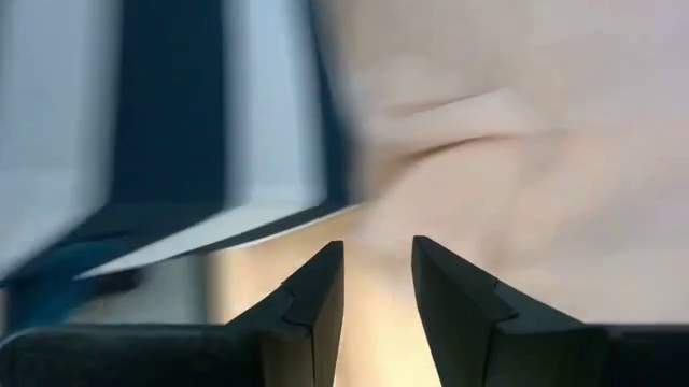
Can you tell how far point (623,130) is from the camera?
about 0.21 metres
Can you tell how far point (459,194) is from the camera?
about 0.27 metres
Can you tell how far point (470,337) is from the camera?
about 0.07 metres
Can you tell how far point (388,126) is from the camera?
about 0.31 metres
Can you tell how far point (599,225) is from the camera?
about 0.21 metres
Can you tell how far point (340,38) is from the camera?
about 0.34 metres
